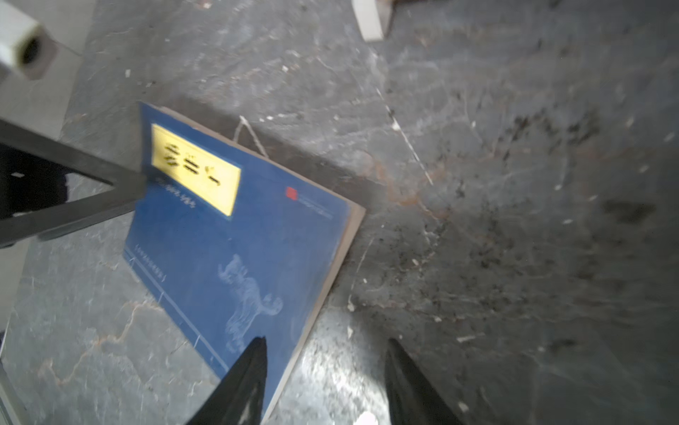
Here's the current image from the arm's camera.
Is the gripper to the left of the book near (239, 239) in the image? nope
How much higher or lower than the tool line is the book near (239, 239), as seen by the wrist camera? (in inches) Leave out the unit. Count up as positive. 0.3
How far away along the pointing direction is the book near (239, 239) from the gripper fingertips? (in inches) Leave out the unit. 2.6
